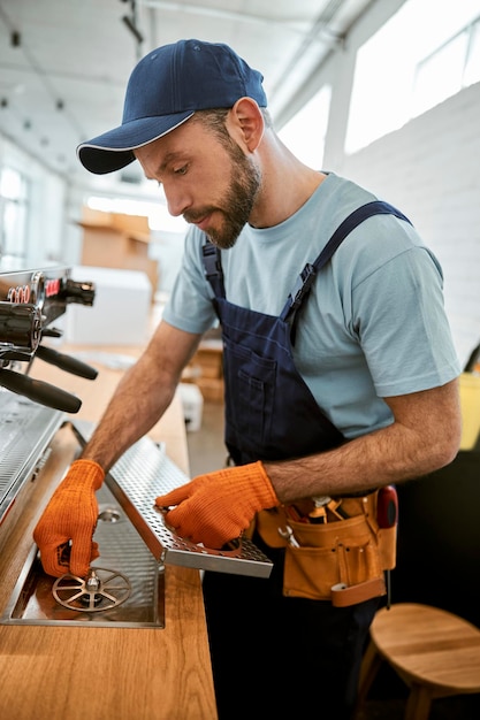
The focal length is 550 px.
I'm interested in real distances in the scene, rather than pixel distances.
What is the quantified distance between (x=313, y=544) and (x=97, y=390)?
1263mm

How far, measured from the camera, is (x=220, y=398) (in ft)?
18.1

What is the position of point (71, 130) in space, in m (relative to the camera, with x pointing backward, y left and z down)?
(-9.57, 2.93, -4.01)

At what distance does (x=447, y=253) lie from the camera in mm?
3102

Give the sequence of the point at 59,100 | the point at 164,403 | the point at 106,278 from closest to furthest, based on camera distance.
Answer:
the point at 164,403 → the point at 106,278 → the point at 59,100

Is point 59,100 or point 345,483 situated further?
point 59,100

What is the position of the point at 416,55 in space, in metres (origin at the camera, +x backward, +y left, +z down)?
(-3.97, -1.28, -2.21)

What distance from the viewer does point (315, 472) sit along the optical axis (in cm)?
100

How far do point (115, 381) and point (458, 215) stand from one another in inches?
81.2

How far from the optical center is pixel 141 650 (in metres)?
0.72

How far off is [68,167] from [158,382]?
42.8 feet

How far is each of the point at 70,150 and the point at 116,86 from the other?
4.59 metres

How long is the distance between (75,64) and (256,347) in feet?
21.4

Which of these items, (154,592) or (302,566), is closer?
(154,592)

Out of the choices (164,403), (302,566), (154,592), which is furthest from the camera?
(164,403)

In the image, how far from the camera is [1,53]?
20.4 feet

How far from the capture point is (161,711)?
0.62m

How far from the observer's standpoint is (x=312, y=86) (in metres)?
6.16

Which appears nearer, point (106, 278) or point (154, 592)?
point (154, 592)

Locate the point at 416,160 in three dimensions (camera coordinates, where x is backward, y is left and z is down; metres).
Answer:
(-3.71, -1.19, -1.35)

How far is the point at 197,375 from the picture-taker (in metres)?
5.35

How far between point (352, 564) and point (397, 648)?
755 mm

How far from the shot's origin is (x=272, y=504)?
985 mm
